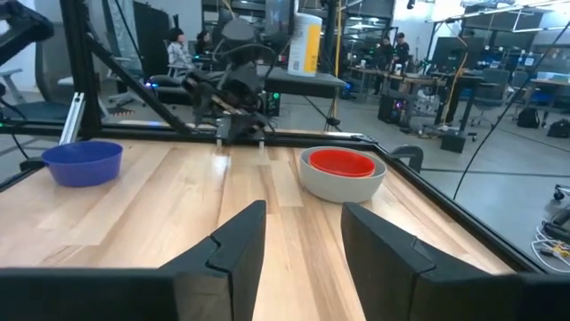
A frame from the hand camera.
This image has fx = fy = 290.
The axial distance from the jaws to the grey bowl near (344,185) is 34.1 cm.
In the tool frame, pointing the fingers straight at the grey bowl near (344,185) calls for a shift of 9.0 cm to the right and 14.8 cm down.
